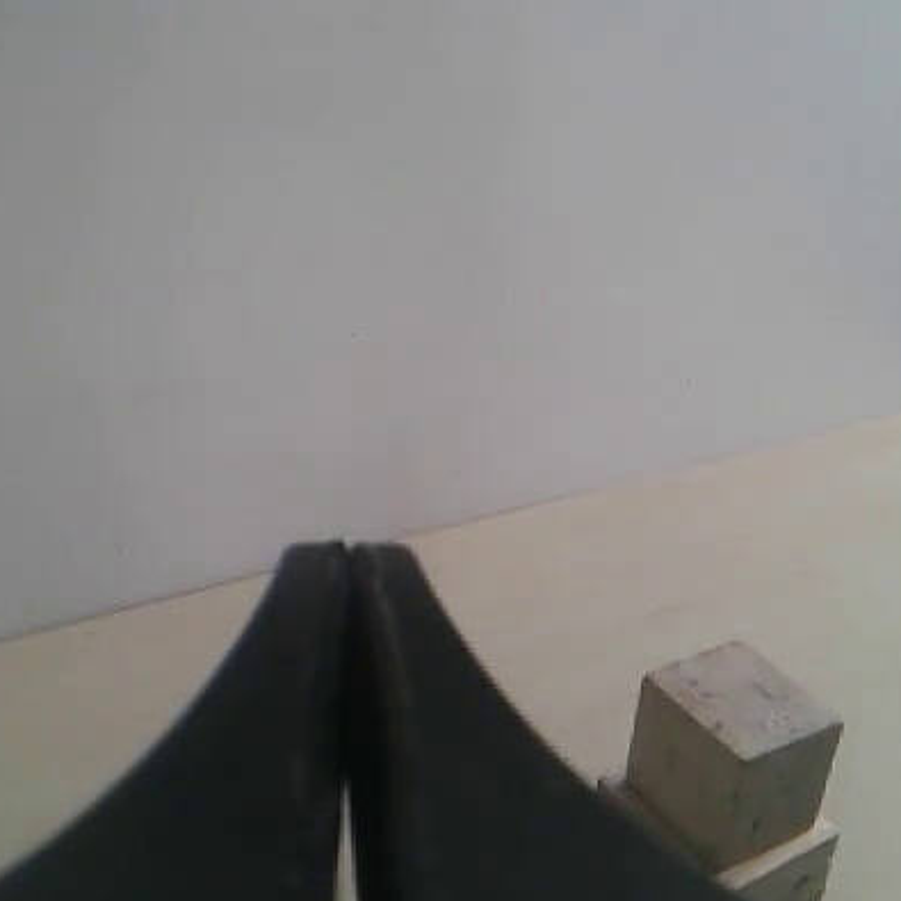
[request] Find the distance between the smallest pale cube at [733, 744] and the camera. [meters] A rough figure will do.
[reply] I'd say 0.30 meters.
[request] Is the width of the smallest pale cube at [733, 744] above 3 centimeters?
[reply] yes
